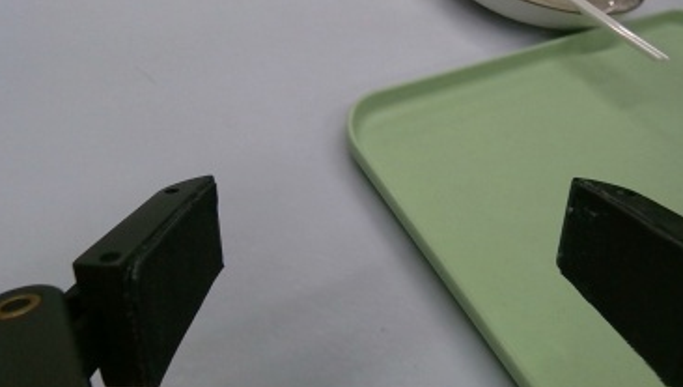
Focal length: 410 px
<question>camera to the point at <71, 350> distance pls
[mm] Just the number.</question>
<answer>54</answer>
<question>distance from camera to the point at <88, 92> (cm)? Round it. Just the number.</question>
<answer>22</answer>
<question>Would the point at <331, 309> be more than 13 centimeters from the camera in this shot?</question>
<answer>yes</answer>
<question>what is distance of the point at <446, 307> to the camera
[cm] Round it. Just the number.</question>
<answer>17</answer>
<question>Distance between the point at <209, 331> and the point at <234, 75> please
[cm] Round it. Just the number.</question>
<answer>15</answer>
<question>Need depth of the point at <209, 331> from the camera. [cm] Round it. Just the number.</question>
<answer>15</answer>
